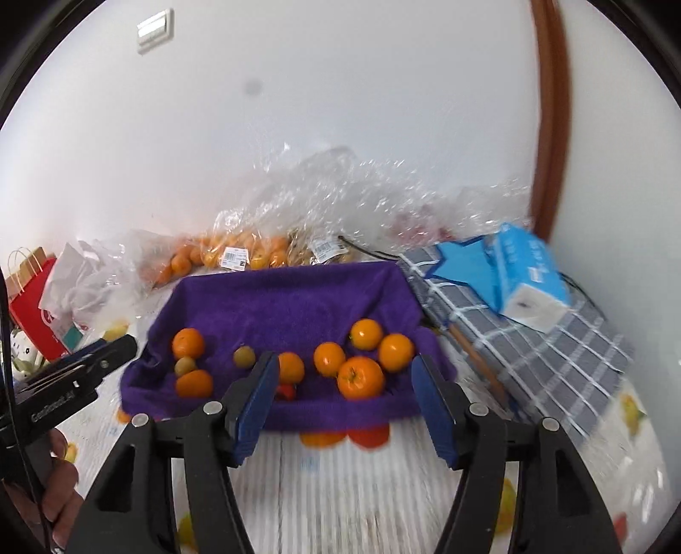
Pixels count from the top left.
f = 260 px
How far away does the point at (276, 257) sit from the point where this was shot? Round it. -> The depth is 16 in.
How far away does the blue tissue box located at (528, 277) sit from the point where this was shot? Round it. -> The depth is 10 in.
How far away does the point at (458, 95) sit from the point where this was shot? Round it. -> The depth is 14 in.
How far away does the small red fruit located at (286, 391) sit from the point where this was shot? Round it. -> The depth is 9 in.
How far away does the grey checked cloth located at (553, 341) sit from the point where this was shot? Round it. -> The depth is 10 in.
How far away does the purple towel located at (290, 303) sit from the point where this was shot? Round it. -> The depth is 14 in.
